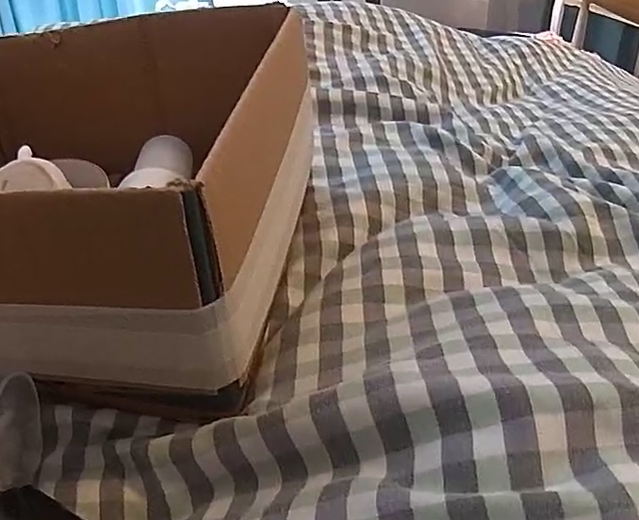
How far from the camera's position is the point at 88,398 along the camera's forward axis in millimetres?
219

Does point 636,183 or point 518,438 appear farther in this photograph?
point 636,183

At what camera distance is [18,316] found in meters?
0.186

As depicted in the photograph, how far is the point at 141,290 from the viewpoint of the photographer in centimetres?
17.4

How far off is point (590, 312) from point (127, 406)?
18.9 cm

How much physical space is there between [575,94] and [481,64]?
4.06 inches

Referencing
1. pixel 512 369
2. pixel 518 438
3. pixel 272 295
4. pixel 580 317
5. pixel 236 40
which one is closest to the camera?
pixel 518 438

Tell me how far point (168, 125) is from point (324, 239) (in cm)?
11.9

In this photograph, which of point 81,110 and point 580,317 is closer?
point 580,317

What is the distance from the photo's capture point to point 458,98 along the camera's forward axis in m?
0.514

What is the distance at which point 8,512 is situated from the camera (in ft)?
0.506

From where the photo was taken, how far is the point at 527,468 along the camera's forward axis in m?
0.143

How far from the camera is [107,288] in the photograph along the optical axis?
174 millimetres

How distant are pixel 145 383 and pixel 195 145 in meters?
0.182

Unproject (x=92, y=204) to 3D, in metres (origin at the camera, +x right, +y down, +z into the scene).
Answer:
(-0.062, -0.017, 0.154)

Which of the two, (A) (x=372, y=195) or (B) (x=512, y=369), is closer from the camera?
(B) (x=512, y=369)

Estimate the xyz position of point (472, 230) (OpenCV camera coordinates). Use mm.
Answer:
(77, -17, 286)

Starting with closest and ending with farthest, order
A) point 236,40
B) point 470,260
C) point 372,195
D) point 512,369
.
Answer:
point 512,369 < point 470,260 < point 236,40 < point 372,195

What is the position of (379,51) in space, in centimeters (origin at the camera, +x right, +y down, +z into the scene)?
(6.9, -21.0, 56.2)

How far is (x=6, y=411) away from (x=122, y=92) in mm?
215

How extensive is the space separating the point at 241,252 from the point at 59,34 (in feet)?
0.710

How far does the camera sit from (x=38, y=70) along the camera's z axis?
32.0 centimetres

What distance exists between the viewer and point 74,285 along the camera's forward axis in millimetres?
174
